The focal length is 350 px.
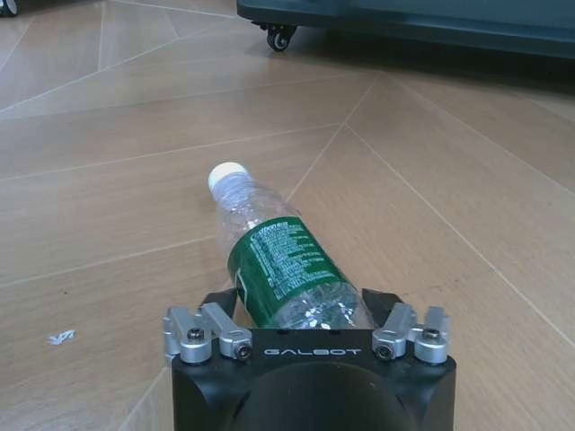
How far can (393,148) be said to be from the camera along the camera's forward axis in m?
0.384

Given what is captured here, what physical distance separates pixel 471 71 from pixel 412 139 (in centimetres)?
27.2

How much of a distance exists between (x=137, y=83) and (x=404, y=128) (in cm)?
38.5

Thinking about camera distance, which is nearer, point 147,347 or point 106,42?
point 147,347

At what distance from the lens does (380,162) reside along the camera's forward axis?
0.363 meters

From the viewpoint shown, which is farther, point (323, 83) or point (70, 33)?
point (70, 33)

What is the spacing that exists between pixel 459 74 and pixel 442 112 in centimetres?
15.7

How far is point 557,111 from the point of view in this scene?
18.03 inches

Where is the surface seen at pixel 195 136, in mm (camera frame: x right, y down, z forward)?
(-100, -93, 398)

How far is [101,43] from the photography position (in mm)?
651

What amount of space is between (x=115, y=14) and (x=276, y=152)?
71.3 centimetres

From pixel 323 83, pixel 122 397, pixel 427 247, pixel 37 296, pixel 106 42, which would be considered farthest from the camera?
pixel 106 42

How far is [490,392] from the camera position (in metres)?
0.191

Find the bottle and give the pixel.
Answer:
(283, 264)

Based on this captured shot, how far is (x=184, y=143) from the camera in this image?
0.386m

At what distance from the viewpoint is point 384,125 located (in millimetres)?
426

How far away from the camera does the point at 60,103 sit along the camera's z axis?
457 mm

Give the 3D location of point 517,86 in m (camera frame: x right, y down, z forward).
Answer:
(0.349, -0.196, 0.520)
